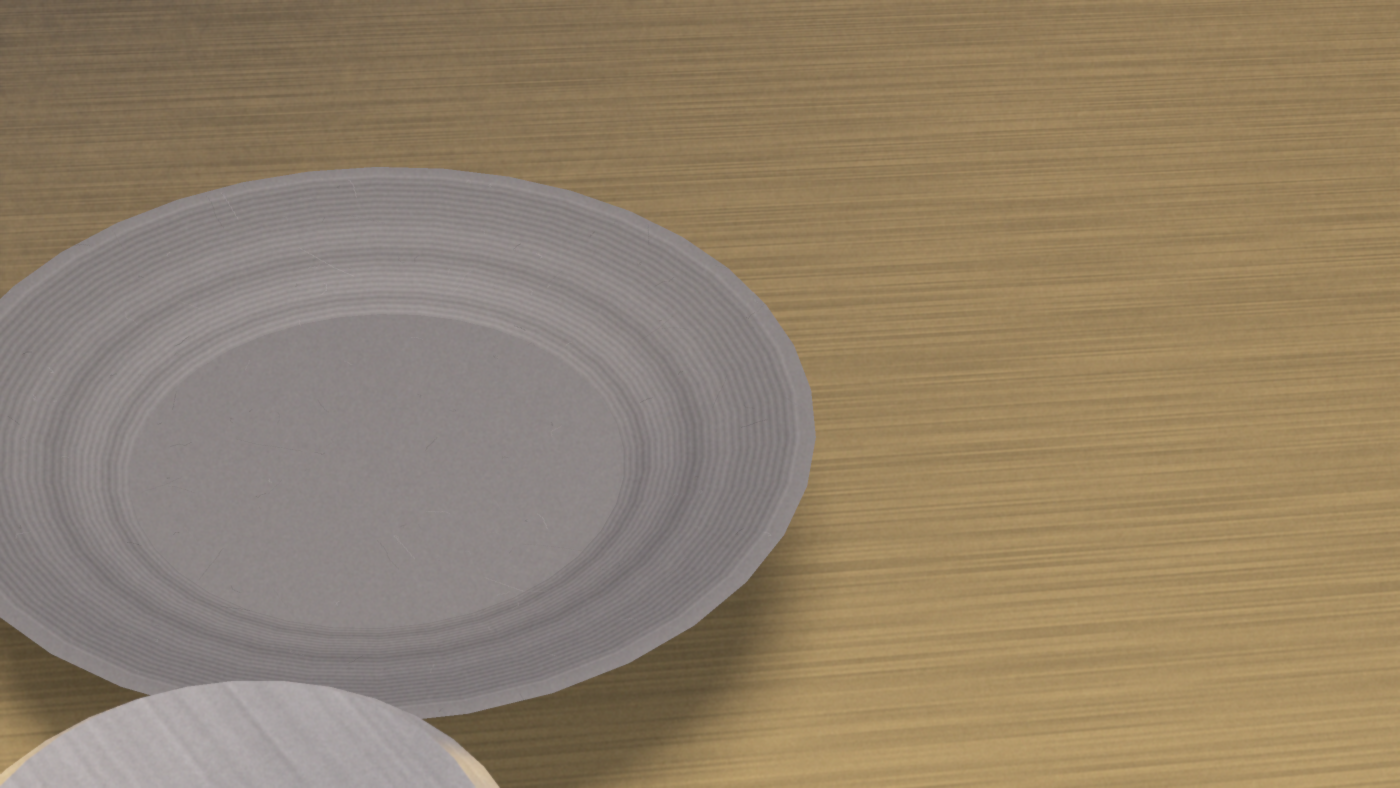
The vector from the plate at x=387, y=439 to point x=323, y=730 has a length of 9.1 inches.
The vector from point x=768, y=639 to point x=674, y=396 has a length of 2.7 inches.
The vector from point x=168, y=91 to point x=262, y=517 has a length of 7.0 inches.
